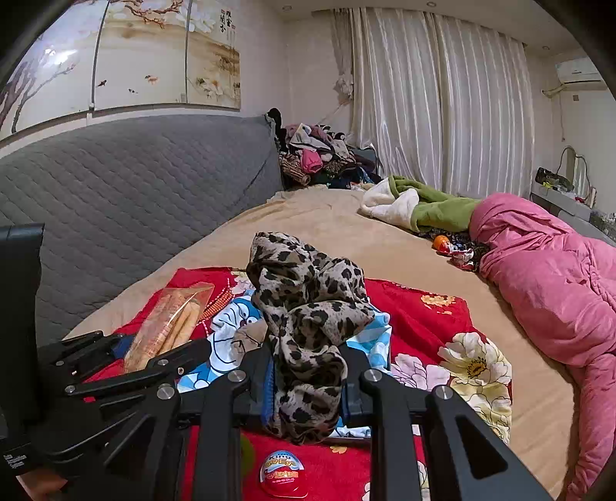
Operator: Looking at this photo, what's the depth of the leopard-print scarf at <308, 308>, in centimetres?
Robot: 9.4
Operator: From where this photo was taken, how far away is the point at <330, 253>, in centimetres?
Robot: 73.7
Operator: What's the length of the vector from the leopard-print scarf at <308, 308> to the point at <330, 253>, in centimetres?
Robot: 65.0
Operator: Checking: how far is the point at <328, 335> from the point at <261, 110>, in centimetres?
Robot: 217.0
Operator: If I'm looking through this camera, how far away is the point at <327, 355>, in centimetres?
Robot: 8.2
Operator: The point at <236, 160> to the point at <458, 375>, how far, in centimetres?
Robot: 134.7
Operator: Any idea how far the point at <327, 355> is from the point at <130, 313>, in centimetres?
Robot: 63.8
